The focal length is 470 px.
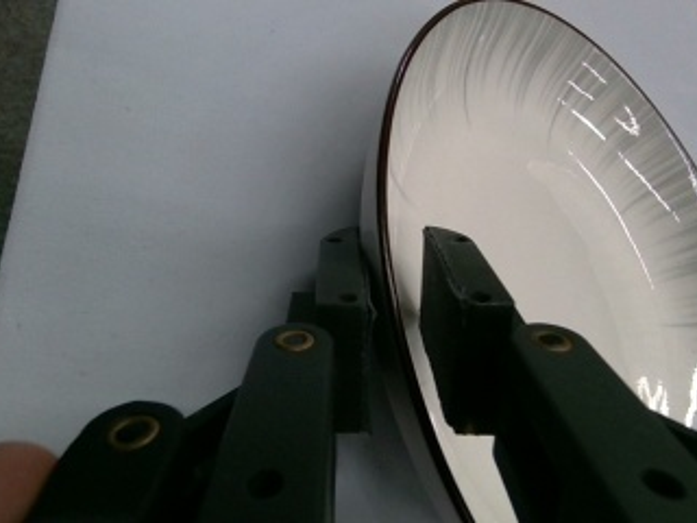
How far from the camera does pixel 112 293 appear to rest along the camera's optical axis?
0.086m

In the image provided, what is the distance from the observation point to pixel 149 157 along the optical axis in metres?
0.098

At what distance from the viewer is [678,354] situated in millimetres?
179

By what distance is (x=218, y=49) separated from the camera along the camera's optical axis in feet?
0.379

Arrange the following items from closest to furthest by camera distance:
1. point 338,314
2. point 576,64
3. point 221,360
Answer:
point 338,314, point 221,360, point 576,64

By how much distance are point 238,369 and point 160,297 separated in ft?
0.069

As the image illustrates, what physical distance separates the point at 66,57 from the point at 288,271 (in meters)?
0.063

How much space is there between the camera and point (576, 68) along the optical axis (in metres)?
0.164

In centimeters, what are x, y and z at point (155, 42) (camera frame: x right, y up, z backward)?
(-4.4, 5.0, -10.6)

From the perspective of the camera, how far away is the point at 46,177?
0.086 metres

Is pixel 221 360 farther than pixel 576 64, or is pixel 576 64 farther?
pixel 576 64

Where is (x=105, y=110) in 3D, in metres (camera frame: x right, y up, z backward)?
(-0.050, 0.031, -0.096)

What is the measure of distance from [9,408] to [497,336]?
0.077 meters

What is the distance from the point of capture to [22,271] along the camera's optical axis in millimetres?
79

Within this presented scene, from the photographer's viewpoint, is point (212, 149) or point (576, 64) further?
point (576, 64)

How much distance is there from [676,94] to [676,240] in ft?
0.559

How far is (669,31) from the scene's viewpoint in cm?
33.4
